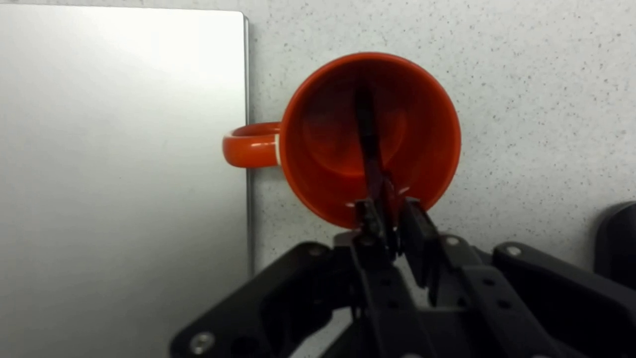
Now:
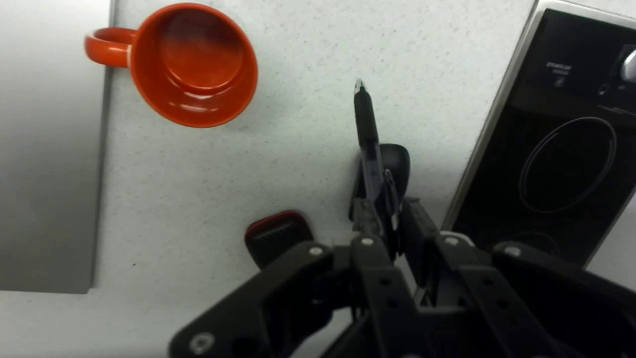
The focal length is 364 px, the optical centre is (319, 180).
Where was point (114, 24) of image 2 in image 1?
[252, 121]
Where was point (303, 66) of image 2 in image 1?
[487, 116]
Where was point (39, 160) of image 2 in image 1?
[187, 295]
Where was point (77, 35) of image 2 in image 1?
[215, 142]
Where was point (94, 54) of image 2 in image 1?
[235, 156]
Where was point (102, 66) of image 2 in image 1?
[243, 170]
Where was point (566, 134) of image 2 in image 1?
out of view
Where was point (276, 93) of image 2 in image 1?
hidden
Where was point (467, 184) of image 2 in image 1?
out of view
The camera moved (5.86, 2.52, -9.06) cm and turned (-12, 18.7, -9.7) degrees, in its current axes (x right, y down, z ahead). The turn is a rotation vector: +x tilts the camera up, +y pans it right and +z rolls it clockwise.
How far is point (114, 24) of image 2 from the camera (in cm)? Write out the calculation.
Match in image 1: (252, 121)
Lens distortion: small
With the camera's turn undone = (252, 121) rotated by (12, -18.7, 9.7) degrees = (128, 1)
Disparity in y = 1 − 24 = -23 px
Pixels from centre = 1 − 180 = -179 px
Depth = (focal length × move down − pixels from centre × move ahead) / disparity = (364 × 2.52 − (-179) × (-9.06)) / (-23) = (917.28 − 1621.74) / (-23) = -704.46 / (-23) = 30.6 cm
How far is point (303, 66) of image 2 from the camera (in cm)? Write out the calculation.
Match in image 1: (487, 116)
Lens distortion: small
With the camera's turn undone = (487, 116) rotated by (12, -18.7, 9.7) degrees = (377, 62)
Disparity in x = 377 − 303 = 74 px
Pixels from centre = 377 − 319 = 58 px
Depth = (focal length × move right − pixels from centre × move ahead) / disparity = (364 × 5.86 − 58 × (-9.06)) / 74 = (2133.04 − (-525.48)) / 74 = 2658.52 / 74 = 35.9 cm
